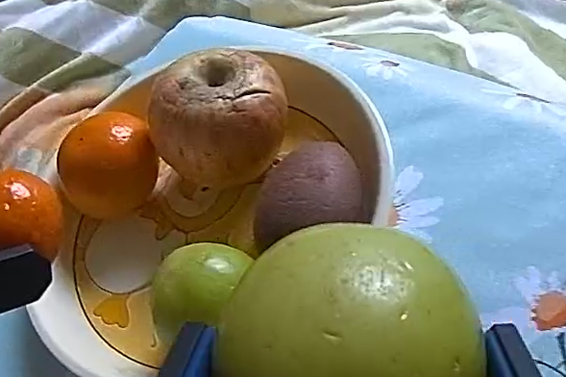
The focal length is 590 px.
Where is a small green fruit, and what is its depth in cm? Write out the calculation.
Pixel: (200, 285)
Endpoints: (159, 338), (219, 244)
Size in the image = √((219 - 159)² + (338 - 244)²) = 112 px
Physical size ≈ 4.7 cm
Distance from the camera = focal length · physical size / size in the image = 590 · 4.7 / 112 = 24.8 cm
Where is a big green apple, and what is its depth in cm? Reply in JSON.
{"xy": [352, 352], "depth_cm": 9.4}
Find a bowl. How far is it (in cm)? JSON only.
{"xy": [376, 131], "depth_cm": 27.4}
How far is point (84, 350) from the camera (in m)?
0.251
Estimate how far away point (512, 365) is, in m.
0.098
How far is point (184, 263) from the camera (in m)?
0.233
